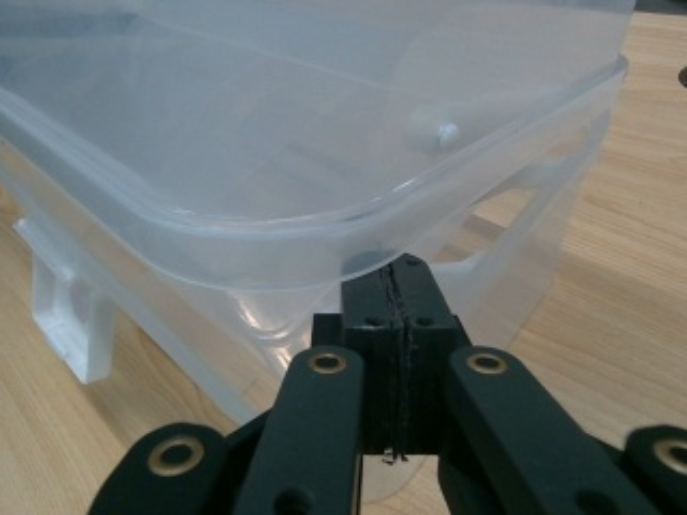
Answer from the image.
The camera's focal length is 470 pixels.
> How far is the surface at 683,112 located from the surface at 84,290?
Roughly 37.7 centimetres
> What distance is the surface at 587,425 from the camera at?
Roughly 20.1 centimetres
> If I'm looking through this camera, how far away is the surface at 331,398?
Roughly 6.6 centimetres
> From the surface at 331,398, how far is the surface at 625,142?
Roughly 32.1 centimetres
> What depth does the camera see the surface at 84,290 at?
Roughly 19.2 centimetres
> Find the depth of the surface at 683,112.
Roughly 31.5 centimetres
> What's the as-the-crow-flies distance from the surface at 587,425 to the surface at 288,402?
Roughly 18.4 centimetres
